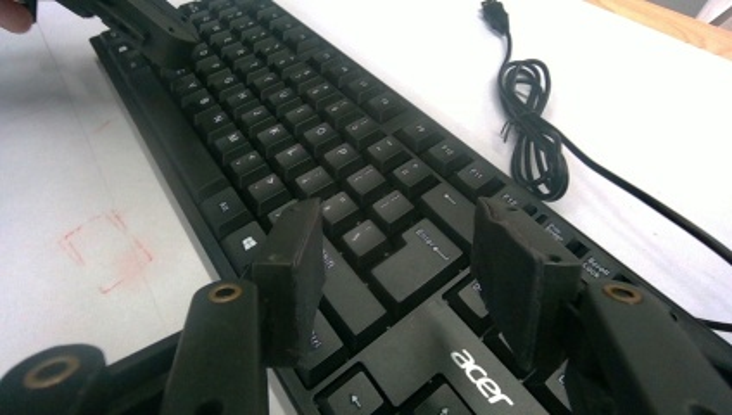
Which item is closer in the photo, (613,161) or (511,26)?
(613,161)

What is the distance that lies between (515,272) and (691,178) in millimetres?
189

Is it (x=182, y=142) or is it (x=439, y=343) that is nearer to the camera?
(x=439, y=343)

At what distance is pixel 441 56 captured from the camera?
269 millimetres

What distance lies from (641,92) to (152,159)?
307 mm

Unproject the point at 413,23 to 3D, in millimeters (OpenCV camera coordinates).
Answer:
(38, -145, 297)

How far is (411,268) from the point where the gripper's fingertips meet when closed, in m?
0.035

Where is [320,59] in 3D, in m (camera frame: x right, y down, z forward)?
(-0.027, -0.089, 0.228)

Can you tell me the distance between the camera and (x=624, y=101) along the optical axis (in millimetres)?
240

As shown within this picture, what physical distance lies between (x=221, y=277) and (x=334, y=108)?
0.336 ft

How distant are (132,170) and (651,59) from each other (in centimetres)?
35.2

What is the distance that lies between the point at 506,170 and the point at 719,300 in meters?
0.104

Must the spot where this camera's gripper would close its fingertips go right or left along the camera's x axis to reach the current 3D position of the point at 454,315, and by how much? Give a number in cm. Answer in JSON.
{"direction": "right", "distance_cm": 2.3}

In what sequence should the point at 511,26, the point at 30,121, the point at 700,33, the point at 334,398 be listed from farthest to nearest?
the point at 700,33 → the point at 511,26 → the point at 30,121 → the point at 334,398

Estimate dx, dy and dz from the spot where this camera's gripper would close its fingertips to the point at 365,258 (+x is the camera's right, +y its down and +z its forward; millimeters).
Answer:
(-9, 14, 34)

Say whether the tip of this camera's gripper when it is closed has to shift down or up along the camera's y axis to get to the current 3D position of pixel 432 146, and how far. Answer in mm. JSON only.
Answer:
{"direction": "up", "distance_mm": 37}

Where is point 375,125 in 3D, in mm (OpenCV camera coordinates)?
(5, -41, 190)

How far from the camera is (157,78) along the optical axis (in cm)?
22.8

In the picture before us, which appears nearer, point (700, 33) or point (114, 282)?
point (114, 282)

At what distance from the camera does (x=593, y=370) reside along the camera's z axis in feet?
0.213

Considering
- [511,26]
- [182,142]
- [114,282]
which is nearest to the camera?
[114,282]

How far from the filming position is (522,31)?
0.291 metres

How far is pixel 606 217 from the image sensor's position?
0.183 metres

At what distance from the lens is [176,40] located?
0.178m

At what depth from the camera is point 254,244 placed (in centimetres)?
15.1

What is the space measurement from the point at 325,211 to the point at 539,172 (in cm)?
11.3

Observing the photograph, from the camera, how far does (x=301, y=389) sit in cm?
12.2
